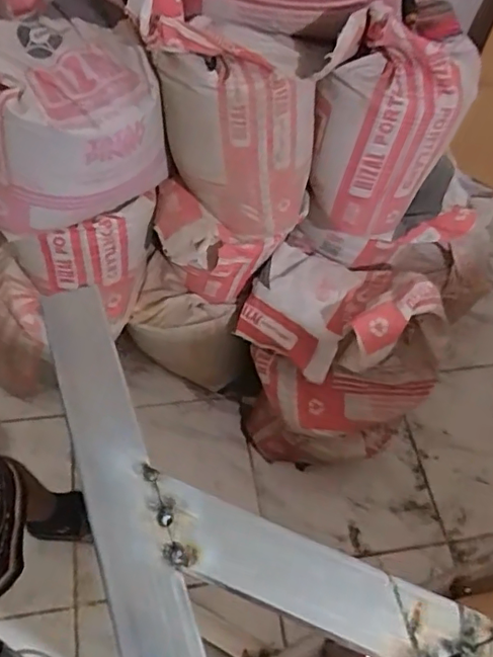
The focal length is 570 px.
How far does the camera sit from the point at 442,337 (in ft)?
3.675

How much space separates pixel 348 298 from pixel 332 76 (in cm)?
40.1

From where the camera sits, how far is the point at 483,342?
4.942 feet

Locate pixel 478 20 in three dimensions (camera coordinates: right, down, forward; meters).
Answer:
(0.596, -0.792, 1.455)

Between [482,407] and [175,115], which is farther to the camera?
[482,407]

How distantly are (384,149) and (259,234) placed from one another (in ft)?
0.798

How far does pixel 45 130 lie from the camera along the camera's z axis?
2.455 ft

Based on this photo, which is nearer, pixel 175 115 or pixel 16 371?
pixel 175 115

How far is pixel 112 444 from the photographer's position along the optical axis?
41.4 cm

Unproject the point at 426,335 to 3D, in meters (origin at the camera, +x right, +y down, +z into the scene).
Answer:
(0.353, 0.013, 1.136)

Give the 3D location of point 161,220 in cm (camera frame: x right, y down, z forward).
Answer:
(-15.1, -19.2, 99.8)

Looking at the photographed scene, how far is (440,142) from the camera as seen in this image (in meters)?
0.910

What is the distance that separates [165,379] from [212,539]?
0.962 meters

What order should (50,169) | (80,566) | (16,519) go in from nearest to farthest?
(16,519) < (50,169) < (80,566)

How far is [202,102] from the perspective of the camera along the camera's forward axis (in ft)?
2.598

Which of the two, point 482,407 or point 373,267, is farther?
point 482,407

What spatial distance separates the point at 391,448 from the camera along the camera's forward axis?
1361mm

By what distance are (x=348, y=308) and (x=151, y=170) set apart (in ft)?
1.415

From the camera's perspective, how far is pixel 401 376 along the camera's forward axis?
117.2cm

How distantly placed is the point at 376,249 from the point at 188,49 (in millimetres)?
579

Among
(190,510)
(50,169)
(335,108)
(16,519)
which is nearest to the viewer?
(190,510)

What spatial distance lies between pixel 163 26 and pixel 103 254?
0.399 metres

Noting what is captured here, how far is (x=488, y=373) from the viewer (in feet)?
4.855
